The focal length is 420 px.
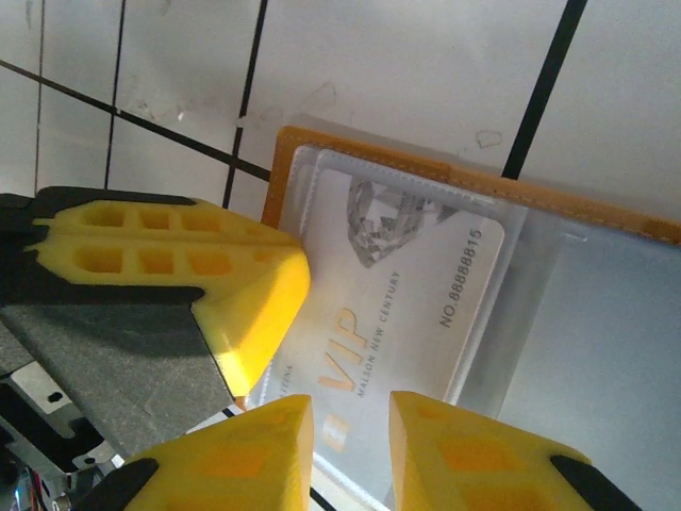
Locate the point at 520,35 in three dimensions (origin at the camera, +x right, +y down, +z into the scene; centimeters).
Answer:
(4.1, -5.1, 9.5)

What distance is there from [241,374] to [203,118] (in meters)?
0.111

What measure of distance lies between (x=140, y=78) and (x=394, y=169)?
5.78 inches

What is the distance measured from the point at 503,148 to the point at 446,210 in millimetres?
20

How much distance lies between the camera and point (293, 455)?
0.066 m

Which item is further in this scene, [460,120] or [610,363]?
[460,120]

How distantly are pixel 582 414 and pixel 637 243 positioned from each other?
37 millimetres

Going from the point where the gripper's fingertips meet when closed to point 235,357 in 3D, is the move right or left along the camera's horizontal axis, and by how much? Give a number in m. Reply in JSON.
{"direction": "left", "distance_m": 0.027}

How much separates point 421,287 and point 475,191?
1.07 inches

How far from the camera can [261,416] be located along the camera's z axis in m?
0.079

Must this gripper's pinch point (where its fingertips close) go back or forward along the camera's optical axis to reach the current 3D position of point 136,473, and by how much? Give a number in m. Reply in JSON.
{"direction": "back", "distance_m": 0.033}

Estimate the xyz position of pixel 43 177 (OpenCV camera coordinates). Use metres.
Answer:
(-0.197, -0.055, 0.276)

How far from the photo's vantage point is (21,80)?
0.283 m

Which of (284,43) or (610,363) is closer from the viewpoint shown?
(610,363)

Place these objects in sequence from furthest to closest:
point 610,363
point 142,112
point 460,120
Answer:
1. point 142,112
2. point 460,120
3. point 610,363

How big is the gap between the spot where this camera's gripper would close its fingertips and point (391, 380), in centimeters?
2.2

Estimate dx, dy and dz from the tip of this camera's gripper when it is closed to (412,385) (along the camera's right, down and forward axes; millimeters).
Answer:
(17, -2, 16)

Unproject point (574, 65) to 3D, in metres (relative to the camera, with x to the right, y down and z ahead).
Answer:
(0.050, -0.042, 0.090)

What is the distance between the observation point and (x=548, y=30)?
0.302 ft

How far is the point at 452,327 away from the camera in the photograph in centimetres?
10.2

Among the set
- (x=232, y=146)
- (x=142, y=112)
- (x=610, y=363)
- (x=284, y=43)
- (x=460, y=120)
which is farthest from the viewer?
(x=142, y=112)

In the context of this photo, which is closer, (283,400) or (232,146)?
(283,400)

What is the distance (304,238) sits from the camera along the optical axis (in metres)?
0.127

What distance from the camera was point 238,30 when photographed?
152 mm

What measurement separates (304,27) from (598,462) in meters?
0.142

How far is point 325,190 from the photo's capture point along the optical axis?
4.83 inches

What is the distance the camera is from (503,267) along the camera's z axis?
95mm
